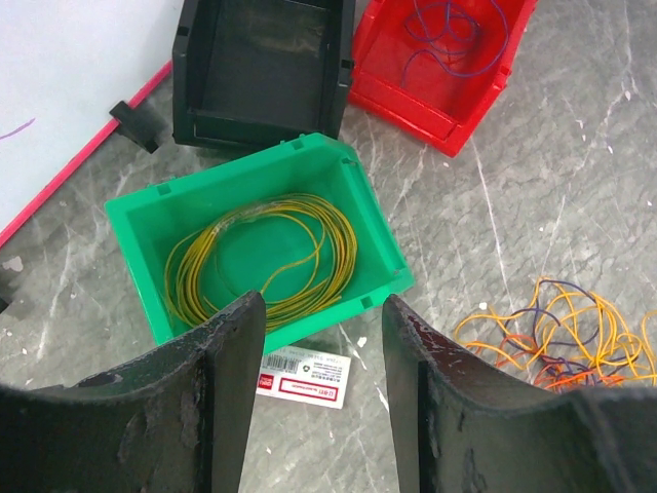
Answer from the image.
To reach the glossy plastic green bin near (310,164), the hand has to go left.
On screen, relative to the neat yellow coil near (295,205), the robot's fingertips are lower.
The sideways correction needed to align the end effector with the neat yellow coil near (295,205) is 31 millimeters left.
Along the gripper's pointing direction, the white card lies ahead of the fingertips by 51 millimeters.
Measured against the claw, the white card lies left.
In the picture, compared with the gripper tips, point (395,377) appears lower.
